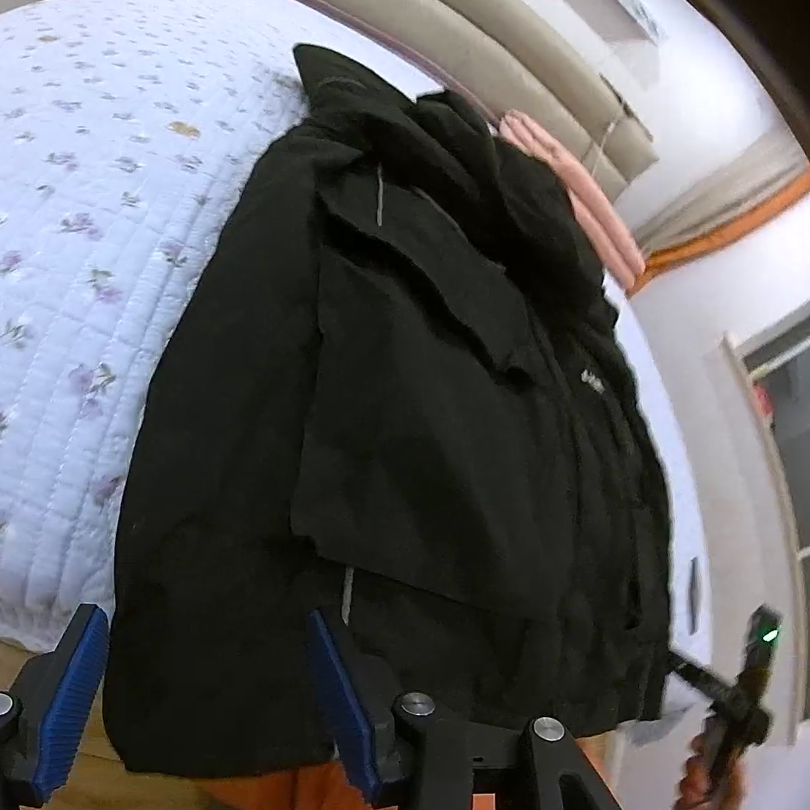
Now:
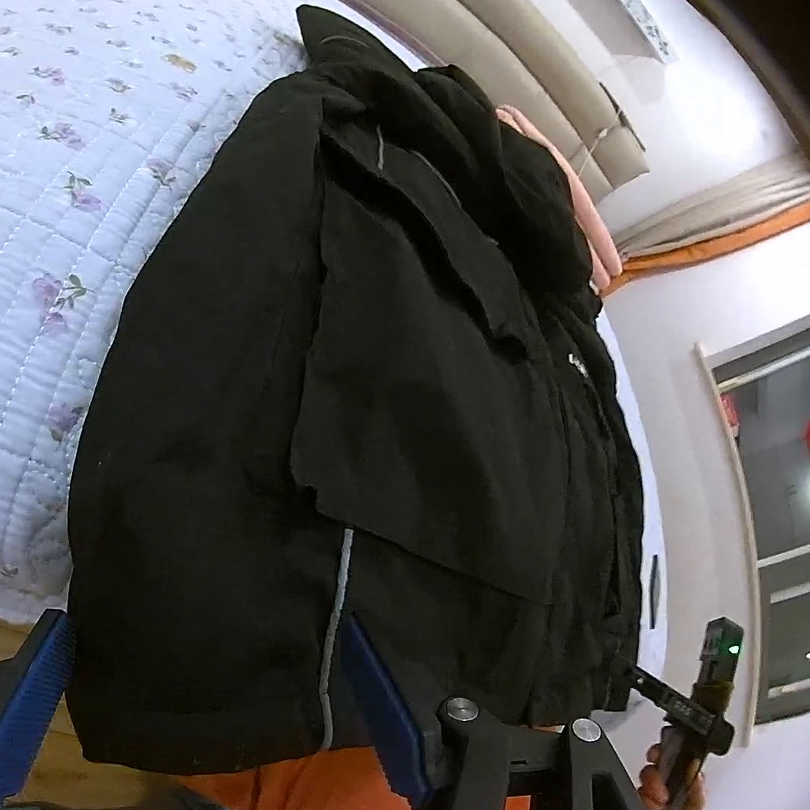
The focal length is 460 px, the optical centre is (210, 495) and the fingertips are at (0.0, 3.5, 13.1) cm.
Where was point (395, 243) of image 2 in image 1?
[387, 299]
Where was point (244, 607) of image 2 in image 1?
[257, 638]
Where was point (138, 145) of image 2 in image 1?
[151, 229]
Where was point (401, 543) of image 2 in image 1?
[400, 578]
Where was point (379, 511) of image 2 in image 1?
[377, 552]
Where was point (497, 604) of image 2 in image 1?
[510, 629]
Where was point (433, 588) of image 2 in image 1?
[443, 618]
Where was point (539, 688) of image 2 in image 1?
[558, 704]
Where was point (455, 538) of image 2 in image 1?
[456, 570]
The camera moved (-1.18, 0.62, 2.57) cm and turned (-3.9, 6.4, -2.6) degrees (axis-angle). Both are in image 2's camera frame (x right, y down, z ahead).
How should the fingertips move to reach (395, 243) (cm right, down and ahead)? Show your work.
In image 1: (387, 299)
Lens distortion: too large to triangulate
Estimated depth ≈ 15.3 cm
Right of the camera ≈ 7.4 cm
Down from the camera ≈ -10.1 cm
From the fingertips = (right, down, depth) - fingertips = (7.4, -10.1, 15.3) - (0.0, 3.5, 13.1) = (7.4, -13.6, 2.2) cm
Between the fingers? no
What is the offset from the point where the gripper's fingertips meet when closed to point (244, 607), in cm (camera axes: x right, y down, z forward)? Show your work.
In image 1: (257, 638)
Lens distortion: small
With the camera's turn undone = (257, 638) rotated by (3.9, -6.4, 2.6) degrees = (199, 605)
Disparity in x = 199 - 244 = -45 px
Pixels from centre = 199 - 210 = -11 px
Depth = (focal length * move right - pixels from centre * move ahead) / disparity = (460 * (-1.18) - (-11) * 2.57) / (-45) = (-542.8 - (-28.27)) / (-45) = -514.53 / (-45) = 11.4 cm
Right of the camera = (x - centre x) * depth / focal length = (244 - 210) * 11.4 / 460 = 0.8 cm
Down from the camera = (y - centre y) * depth / focal length = (607 - 495) * 11.4 / 460 = 2.8 cm
From the fingertips = (right, down, depth) - fingertips = (0.8, 2.8, 11.4) - (0.0, 3.5, 13.1) = (0.8, -0.7, -1.7) cm
Between the fingers? maybe
